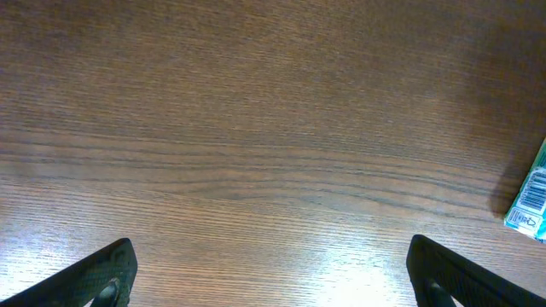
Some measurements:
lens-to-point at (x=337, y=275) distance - 0.210 metres
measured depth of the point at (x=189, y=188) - 0.184 metres
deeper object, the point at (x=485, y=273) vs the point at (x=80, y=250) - The point at (x=80, y=250)
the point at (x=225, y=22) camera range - 0.165 metres
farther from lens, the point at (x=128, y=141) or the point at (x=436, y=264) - The point at (x=128, y=141)
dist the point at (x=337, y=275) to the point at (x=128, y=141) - 0.176 metres
